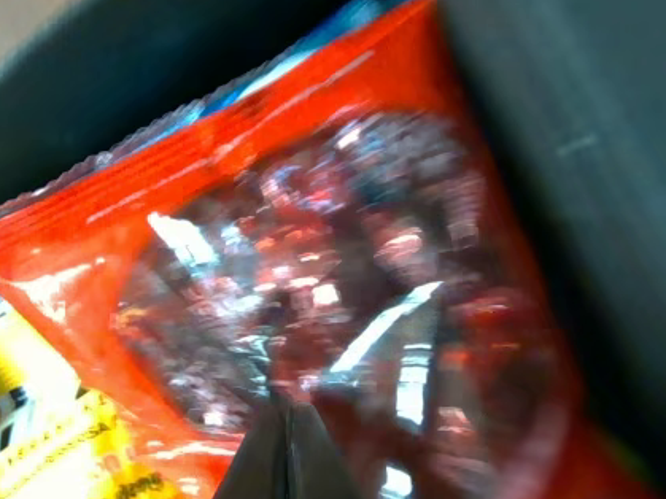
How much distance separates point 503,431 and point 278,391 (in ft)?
0.143

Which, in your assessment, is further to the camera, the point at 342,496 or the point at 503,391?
the point at 503,391

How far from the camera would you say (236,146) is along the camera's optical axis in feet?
0.326

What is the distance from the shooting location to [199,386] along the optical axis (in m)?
0.104

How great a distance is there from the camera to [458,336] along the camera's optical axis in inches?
3.99

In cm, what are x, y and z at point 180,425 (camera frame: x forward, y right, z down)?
(10.5, -3.2, 3.7)

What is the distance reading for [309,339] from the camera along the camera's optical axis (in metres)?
0.101

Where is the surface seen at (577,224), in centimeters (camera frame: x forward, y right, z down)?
(9.1, 4.1, -0.4)

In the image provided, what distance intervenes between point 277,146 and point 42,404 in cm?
10.1

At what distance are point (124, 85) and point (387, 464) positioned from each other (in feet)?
0.329

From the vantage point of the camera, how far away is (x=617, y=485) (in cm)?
10.5

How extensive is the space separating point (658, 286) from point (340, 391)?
2.15 inches

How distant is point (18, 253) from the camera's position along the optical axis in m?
0.100

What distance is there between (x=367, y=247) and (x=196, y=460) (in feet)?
0.189

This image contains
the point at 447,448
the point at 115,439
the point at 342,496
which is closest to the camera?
the point at 342,496

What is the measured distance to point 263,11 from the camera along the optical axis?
0.116 metres

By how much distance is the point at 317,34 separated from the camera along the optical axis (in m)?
0.117

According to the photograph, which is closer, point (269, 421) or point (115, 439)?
point (269, 421)

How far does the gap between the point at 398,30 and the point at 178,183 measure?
0.052 m

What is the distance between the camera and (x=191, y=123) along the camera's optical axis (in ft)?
0.338

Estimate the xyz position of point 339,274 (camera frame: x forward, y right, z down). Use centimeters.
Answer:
(10.0, 0.1, 0.5)

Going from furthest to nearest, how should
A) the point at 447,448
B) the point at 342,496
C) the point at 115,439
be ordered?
the point at 115,439, the point at 447,448, the point at 342,496
